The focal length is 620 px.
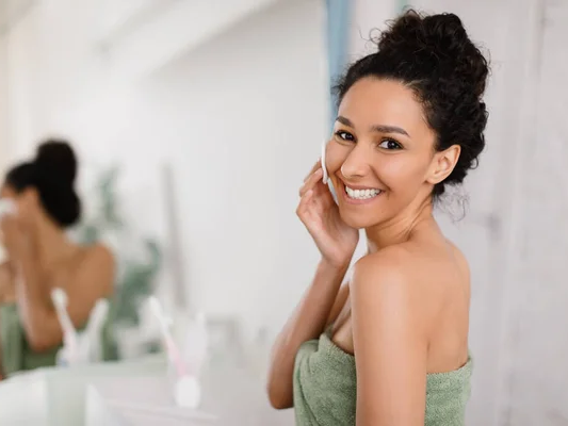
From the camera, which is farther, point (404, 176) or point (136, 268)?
point (136, 268)

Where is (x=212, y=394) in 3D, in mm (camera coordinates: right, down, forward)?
(-130, 330, 1124)

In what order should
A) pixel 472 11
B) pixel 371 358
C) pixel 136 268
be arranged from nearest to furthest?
1. pixel 371 358
2. pixel 472 11
3. pixel 136 268

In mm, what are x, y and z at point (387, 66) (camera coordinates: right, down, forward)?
(108, -154, 647)

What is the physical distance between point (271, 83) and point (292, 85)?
0.09 metres

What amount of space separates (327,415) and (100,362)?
88 cm

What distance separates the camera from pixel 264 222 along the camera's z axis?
1487mm

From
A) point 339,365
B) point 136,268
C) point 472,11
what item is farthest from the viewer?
point 136,268

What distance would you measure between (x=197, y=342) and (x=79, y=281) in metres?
0.72

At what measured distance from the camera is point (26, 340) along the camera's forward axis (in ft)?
5.59

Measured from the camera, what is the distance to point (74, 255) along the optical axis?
5.91 ft

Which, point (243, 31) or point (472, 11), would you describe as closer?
point (472, 11)

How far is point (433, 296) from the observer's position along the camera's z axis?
0.62 m

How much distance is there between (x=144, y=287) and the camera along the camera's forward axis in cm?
195

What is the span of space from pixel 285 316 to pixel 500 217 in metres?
0.57

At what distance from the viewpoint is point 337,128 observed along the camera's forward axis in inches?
26.9

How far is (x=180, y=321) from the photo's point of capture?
4.92 ft

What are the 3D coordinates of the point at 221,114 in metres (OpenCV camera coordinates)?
(-0.16, -0.26, 1.62)

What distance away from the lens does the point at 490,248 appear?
102 cm

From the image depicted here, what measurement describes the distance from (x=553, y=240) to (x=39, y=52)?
178 centimetres

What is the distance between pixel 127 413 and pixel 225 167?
2.52ft

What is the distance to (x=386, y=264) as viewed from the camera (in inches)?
23.5

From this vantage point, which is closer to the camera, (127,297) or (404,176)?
(404,176)
